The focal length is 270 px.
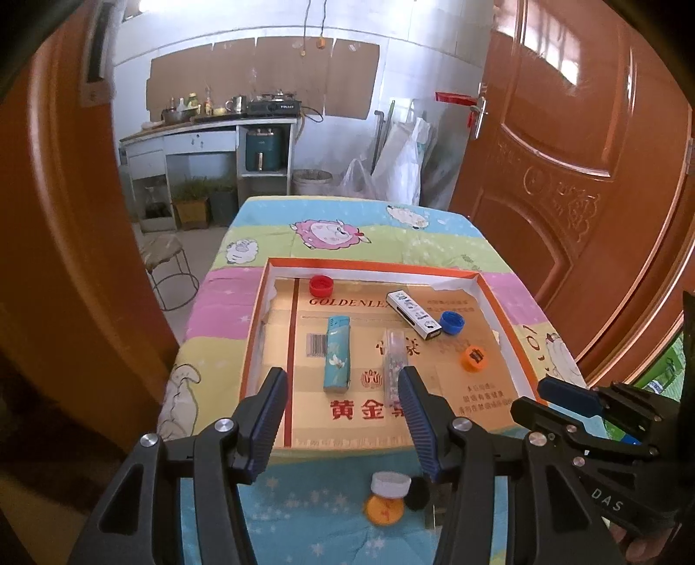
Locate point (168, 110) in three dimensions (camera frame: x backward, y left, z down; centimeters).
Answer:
(-126.6, 133.7, -146.2)

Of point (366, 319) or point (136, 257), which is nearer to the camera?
point (136, 257)

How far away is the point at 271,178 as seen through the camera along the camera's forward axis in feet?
5.08

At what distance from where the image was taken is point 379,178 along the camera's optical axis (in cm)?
145.6

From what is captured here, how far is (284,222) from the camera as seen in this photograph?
0.47 metres

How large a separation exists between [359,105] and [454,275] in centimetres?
189.1

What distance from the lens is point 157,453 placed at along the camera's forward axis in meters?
0.06

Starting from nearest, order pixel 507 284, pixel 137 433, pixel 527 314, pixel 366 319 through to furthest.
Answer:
1. pixel 137 433
2. pixel 366 319
3. pixel 527 314
4. pixel 507 284

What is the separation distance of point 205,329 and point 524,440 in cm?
29.5

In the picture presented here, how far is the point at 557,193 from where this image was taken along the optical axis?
512 millimetres

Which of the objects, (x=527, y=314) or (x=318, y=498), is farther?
(x=527, y=314)

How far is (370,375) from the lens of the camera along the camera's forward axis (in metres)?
0.25

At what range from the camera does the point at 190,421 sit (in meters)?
0.19

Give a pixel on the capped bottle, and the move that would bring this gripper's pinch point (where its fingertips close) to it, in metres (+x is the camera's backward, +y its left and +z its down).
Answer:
(388, 500), offset (-0.032, -0.033, 0.115)

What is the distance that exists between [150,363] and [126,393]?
4.2 cm

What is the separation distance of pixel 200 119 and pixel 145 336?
159.1 cm

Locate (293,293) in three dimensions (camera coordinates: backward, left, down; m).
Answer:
(-0.326, 0.064, -0.013)

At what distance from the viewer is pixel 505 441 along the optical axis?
6.9cm
